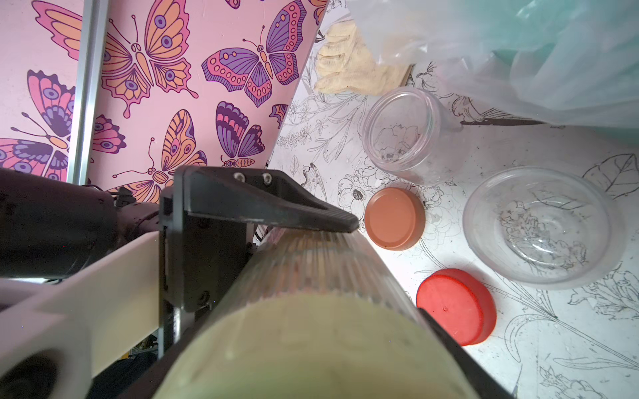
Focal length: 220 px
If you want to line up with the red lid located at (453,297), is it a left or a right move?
Right.

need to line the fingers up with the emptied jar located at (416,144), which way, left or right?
Right.

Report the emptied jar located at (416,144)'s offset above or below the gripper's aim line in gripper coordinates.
3.5 cm up.

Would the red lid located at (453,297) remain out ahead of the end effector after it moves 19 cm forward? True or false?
False.

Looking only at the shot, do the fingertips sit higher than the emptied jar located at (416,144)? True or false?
False.

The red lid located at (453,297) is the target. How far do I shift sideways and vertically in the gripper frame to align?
14.3 cm right, 10.3 cm down.

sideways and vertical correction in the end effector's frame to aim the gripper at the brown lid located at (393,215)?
10.7 cm right, 7.2 cm down.

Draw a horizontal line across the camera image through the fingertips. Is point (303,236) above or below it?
Above.

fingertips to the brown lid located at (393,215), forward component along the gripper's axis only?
20.3 cm.

